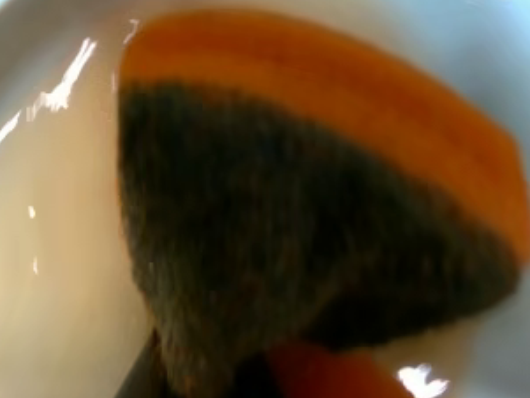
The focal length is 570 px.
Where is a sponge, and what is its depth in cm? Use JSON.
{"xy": [326, 199], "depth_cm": 10.5}
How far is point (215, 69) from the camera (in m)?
0.100
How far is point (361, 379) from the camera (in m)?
0.117
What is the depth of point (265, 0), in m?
0.102
